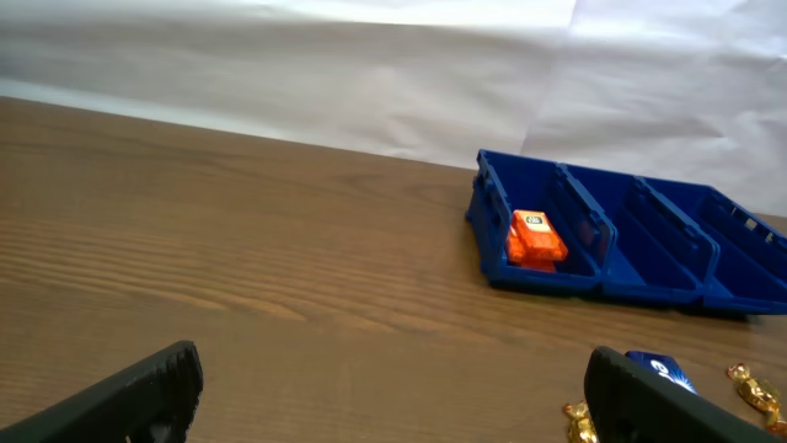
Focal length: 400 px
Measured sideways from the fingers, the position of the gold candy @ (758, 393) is 29 cm to the right.
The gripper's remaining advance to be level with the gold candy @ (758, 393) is 17 cm.
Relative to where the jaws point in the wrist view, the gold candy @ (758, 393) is 19 cm down.
